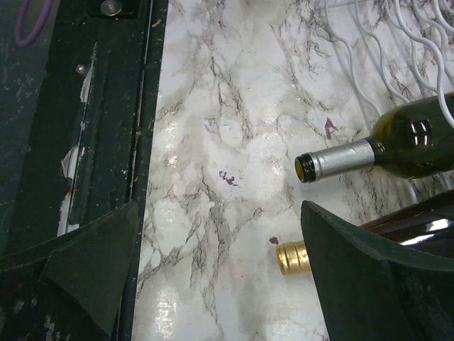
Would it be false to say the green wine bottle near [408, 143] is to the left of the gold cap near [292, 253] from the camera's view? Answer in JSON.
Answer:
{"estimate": "yes"}
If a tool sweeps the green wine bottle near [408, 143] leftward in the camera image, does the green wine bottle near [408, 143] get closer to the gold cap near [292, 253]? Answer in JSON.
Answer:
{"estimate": "yes"}
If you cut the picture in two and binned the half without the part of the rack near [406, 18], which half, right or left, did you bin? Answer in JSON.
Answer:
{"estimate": "left"}
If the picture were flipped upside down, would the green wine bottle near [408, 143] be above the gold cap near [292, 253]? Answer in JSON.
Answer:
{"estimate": "no"}
